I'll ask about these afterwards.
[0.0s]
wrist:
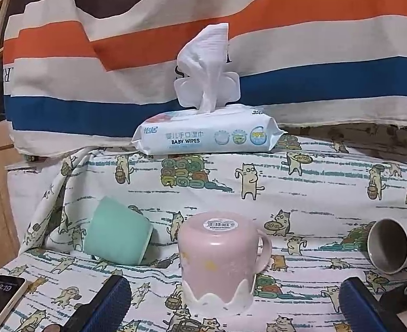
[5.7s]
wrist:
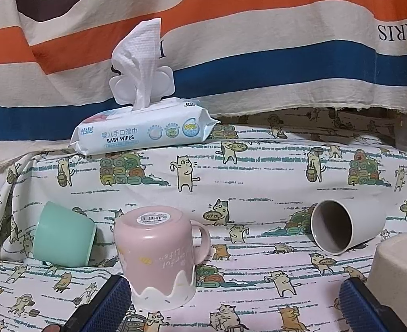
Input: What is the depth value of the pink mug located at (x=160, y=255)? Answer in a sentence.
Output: The pink mug located at (x=160, y=255) lies at roughly 21.4 cm from the camera.
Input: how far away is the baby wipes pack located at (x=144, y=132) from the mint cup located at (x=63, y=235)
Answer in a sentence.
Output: Measured point to point, the mint cup located at (x=63, y=235) and the baby wipes pack located at (x=144, y=132) are 18.3 cm apart.
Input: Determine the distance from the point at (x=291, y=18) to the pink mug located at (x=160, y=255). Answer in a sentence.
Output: The point at (x=291, y=18) and the pink mug located at (x=160, y=255) are 39.9 cm apart.
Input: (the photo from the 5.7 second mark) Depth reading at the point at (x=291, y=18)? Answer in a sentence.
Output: Along the camera's viewing axis, the point at (x=291, y=18) is 34.6 cm out.
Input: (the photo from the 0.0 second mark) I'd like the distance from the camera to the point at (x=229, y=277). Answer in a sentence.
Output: The camera sees the point at (x=229, y=277) at a depth of 21.2 cm.
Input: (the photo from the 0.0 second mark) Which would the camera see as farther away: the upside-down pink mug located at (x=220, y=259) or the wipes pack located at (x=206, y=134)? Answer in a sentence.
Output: Given the upside-down pink mug located at (x=220, y=259) and the wipes pack located at (x=206, y=134), the farther one from the lens is the wipes pack.
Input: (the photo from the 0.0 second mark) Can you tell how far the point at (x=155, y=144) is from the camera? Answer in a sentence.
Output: From where the picture was taken, the point at (x=155, y=144) is about 35.5 cm away.
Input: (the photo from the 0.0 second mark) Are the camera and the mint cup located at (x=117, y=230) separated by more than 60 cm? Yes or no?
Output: no
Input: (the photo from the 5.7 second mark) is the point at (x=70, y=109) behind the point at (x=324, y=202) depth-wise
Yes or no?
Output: yes
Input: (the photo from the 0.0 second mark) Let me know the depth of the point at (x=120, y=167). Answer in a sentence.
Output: Looking through the camera, the point at (x=120, y=167) is about 38.4 cm away.
